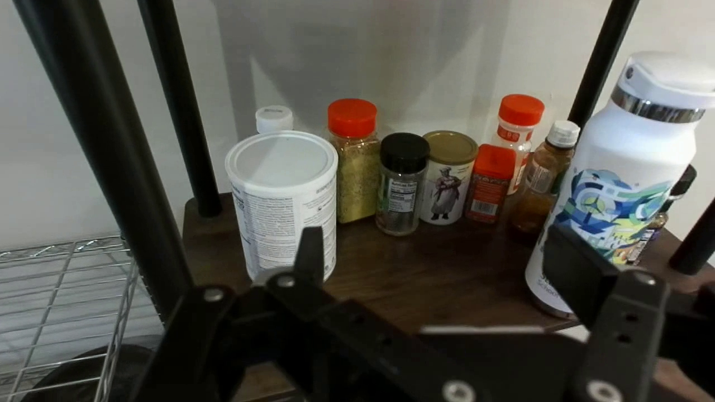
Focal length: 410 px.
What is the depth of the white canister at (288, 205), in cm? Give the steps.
Physical size ~ 9.3 cm
Endpoints: (235, 208), (335, 204)
Apparent size = sqrt((335 - 235)**2 + (208 - 204)**2) = 100 px
Depth = focal length * physical size / apparent size = 410 * 9.3 / 100 = 38.1 cm
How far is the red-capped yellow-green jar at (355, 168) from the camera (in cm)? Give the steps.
Physical size ~ 15.0 cm
Endpoints: (350, 98), (360, 219)
Apparent size = sqrt((360 - 350)**2 + (219 - 98)**2) = 121 px
Depth = focal length * physical size / apparent size = 410 * 15.0 / 121 = 50.8 cm
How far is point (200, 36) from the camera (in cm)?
54.0
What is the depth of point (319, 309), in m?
0.10
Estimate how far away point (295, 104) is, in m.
0.63
